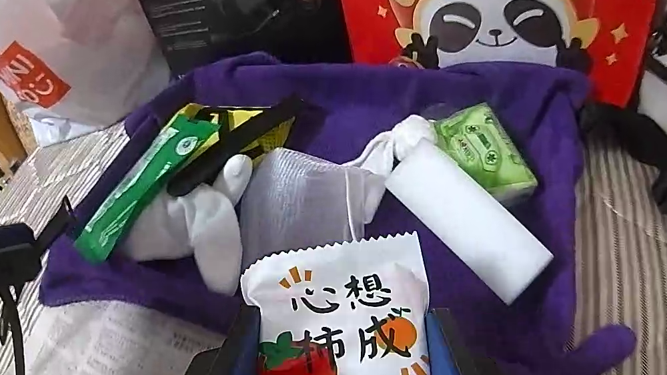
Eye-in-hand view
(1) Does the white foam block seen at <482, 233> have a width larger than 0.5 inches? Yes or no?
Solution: yes
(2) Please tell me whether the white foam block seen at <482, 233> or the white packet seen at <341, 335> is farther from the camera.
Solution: The more distant is the white foam block.
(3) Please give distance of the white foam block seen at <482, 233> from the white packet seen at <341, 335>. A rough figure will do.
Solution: Around 9 centimetres.
